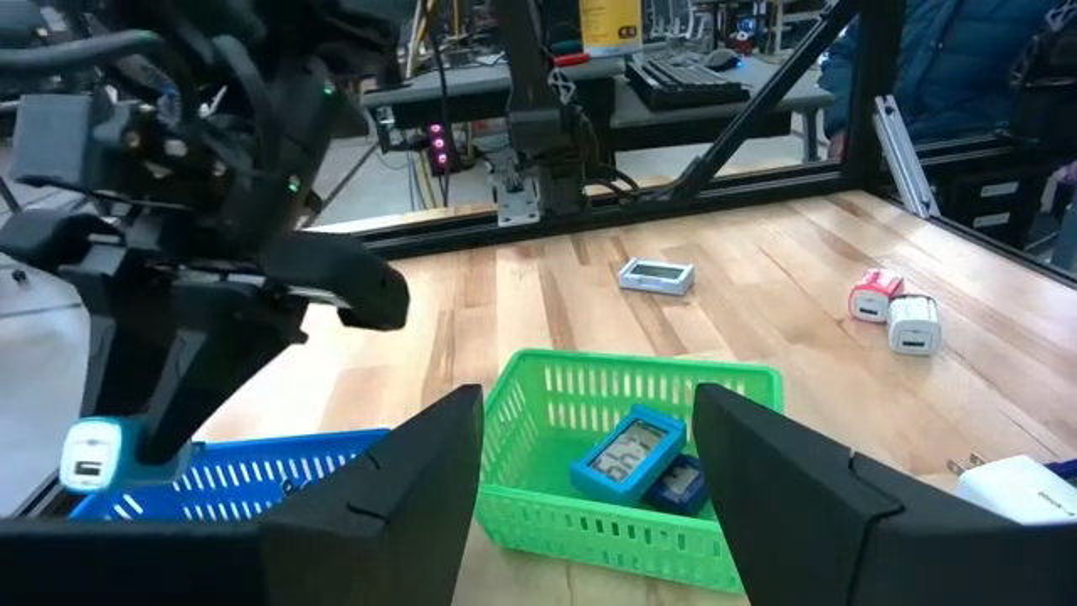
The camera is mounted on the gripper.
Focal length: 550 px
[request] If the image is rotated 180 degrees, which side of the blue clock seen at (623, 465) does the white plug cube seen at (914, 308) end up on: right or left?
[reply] left
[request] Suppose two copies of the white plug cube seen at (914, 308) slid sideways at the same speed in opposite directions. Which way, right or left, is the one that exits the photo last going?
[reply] left
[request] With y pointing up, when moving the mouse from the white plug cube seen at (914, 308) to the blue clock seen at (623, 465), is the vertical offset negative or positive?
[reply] negative
